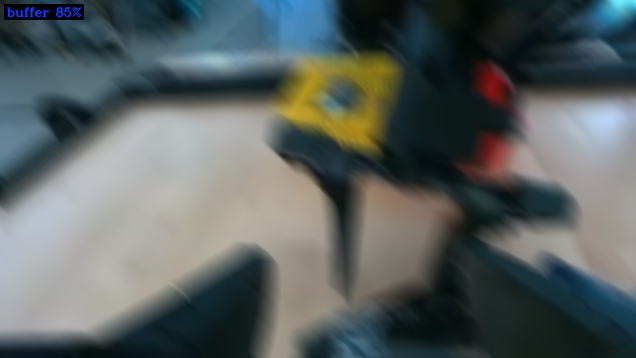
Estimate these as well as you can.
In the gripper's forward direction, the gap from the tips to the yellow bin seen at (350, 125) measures 27.5 cm.
